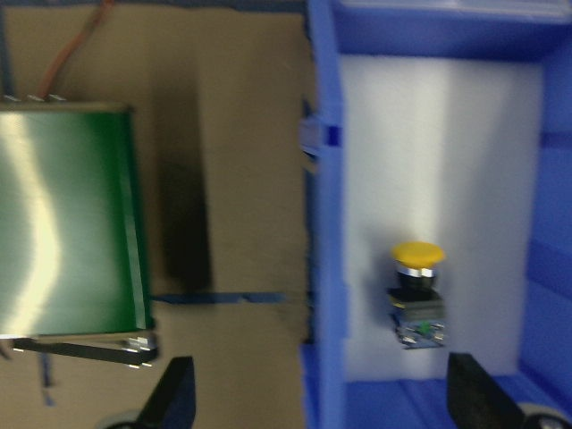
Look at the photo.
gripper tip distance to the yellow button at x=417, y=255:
0.202 m
